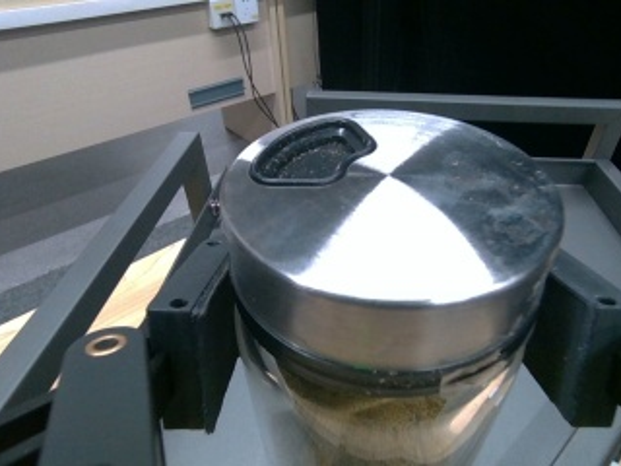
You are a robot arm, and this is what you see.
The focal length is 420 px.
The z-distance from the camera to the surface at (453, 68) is 135.9 cm.
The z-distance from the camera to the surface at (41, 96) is 118.3 cm.
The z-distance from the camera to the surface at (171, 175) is 18.8 cm.
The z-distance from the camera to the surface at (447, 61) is 136.6 cm.
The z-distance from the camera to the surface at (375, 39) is 142.3 cm.
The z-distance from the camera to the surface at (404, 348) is 5.0 cm.
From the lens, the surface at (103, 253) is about 14.3 cm away.
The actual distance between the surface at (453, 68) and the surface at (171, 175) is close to 138.4 cm.
